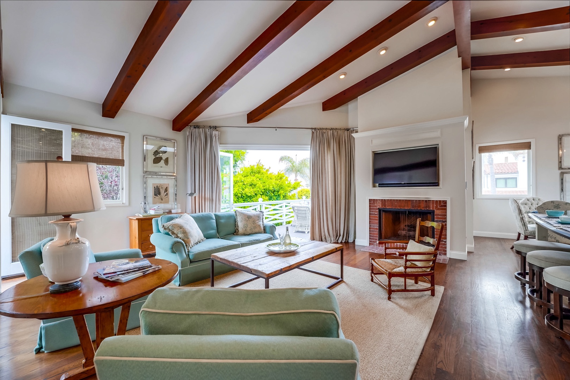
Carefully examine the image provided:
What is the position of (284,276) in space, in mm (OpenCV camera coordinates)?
(-11, 1109, 3174)

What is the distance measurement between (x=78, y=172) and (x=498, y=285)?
4004 mm

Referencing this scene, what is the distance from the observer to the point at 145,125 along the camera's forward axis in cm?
432

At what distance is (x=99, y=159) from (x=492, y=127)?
7.56 meters

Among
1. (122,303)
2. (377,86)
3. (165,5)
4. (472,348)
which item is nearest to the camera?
(122,303)

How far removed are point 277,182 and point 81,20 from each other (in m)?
8.74

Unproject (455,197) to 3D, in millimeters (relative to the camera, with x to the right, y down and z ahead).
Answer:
(2675, 113, 3863)

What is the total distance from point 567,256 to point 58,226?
369 centimetres

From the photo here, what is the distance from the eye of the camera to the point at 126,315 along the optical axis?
1415 millimetres

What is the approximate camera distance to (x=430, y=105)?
4055 millimetres

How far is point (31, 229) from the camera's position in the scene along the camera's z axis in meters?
3.20

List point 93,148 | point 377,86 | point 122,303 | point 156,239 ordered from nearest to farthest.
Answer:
point 122,303, point 156,239, point 93,148, point 377,86

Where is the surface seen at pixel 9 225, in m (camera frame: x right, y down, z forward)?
(-3.40, 0.43, 3.04)

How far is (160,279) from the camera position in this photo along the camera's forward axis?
4.73 ft

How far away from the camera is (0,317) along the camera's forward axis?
225 cm

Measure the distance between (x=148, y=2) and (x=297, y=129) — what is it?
352cm

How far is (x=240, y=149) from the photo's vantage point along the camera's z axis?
5219 mm

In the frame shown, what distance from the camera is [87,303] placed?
1.14 m

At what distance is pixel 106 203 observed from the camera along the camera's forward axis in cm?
387

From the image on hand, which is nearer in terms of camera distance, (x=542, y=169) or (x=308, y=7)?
(x=308, y=7)

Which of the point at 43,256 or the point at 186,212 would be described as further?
the point at 186,212

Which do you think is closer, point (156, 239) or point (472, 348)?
point (472, 348)

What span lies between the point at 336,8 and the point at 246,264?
2873 millimetres
